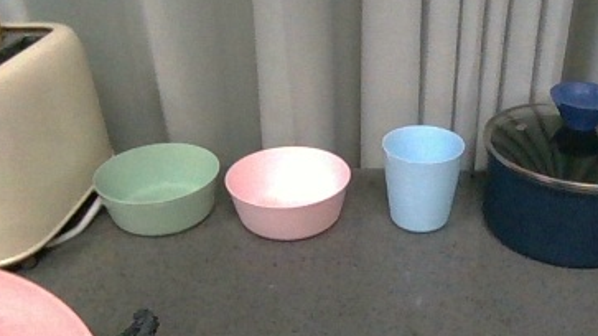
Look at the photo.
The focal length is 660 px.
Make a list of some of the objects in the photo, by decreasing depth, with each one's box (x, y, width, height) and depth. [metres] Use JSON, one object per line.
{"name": "green bowl", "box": [94, 143, 125, 93], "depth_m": 0.665}
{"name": "pink bowl", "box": [224, 147, 127, 93], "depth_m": 0.662}
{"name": "light blue cup", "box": [382, 125, 83, 107], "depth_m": 0.576}

